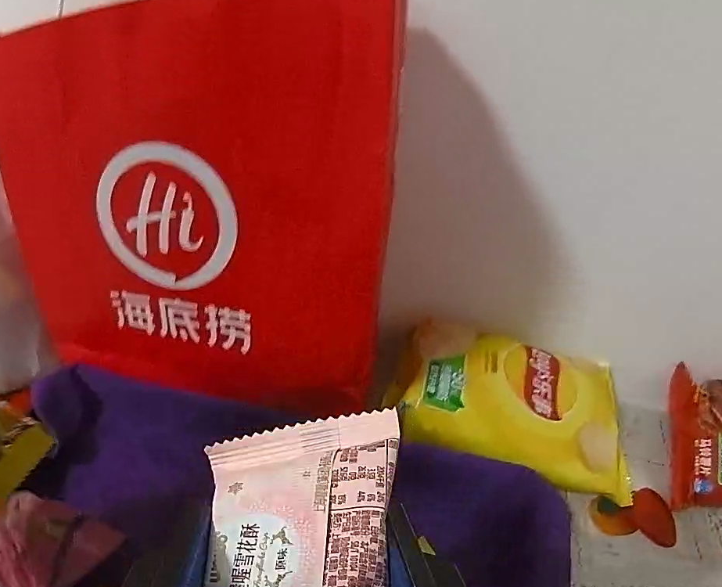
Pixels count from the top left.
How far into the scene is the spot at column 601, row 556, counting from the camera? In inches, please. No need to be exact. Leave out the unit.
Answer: 10
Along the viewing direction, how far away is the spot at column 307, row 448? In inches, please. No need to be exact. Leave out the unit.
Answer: 5
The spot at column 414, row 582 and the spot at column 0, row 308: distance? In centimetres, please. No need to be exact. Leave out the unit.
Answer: 35
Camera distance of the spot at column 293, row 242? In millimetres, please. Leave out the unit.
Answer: 229
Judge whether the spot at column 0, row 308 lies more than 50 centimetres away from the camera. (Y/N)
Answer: N
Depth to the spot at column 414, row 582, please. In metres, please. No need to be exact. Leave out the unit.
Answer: 0.08
